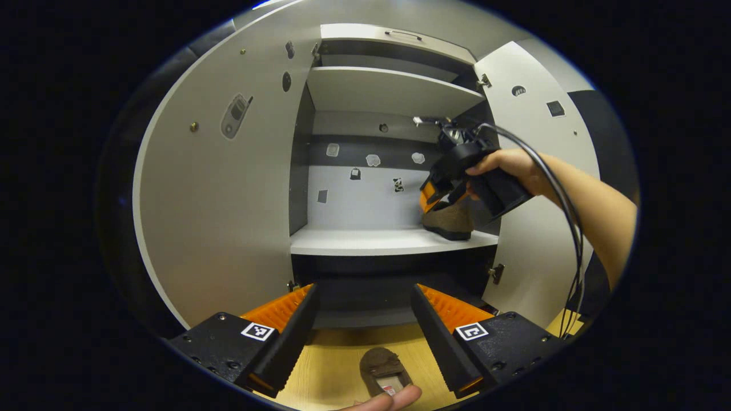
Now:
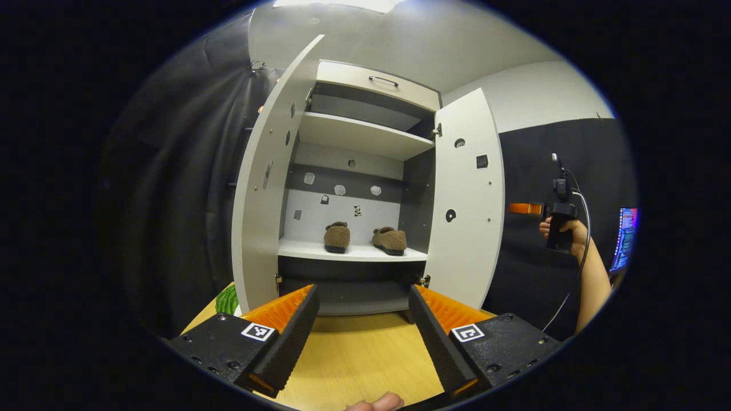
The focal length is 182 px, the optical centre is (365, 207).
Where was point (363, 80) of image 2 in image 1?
[378, 35]
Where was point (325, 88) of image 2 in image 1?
[334, 46]
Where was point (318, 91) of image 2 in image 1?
[328, 50]
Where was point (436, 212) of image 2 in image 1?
hidden
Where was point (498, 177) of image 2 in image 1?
[583, 127]
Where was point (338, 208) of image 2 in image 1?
[373, 183]
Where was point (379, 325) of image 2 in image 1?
hidden
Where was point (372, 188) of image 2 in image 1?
[413, 156]
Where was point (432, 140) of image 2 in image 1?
[479, 92]
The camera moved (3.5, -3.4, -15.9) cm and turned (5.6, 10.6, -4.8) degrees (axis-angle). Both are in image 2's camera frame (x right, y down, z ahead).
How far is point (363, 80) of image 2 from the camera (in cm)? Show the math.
Same point in image 1: (378, 35)
Lens distortion: too large to triangulate
Depth ≈ 50.5 cm
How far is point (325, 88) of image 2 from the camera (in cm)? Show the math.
Same point in image 1: (334, 46)
Lens distortion: too large to triangulate
Depth ≈ 50.4 cm
